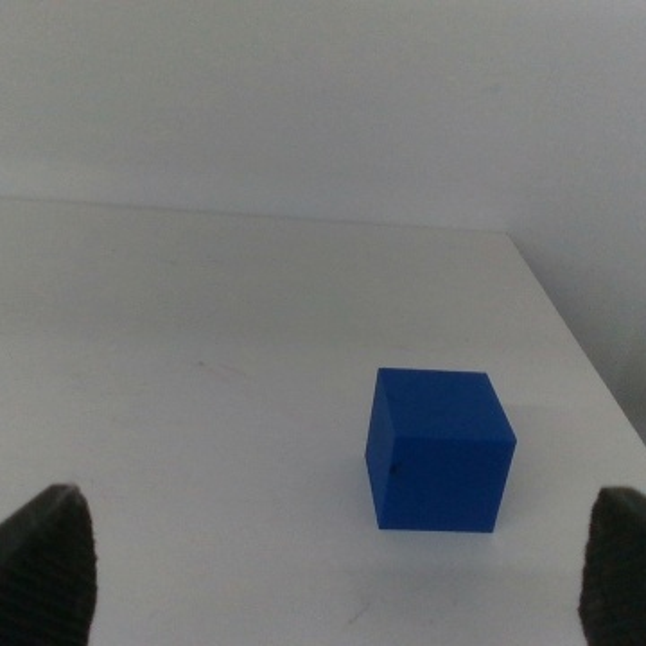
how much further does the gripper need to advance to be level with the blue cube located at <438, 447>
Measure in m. 0.186
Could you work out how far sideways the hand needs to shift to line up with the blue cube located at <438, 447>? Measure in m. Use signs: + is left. -0.049
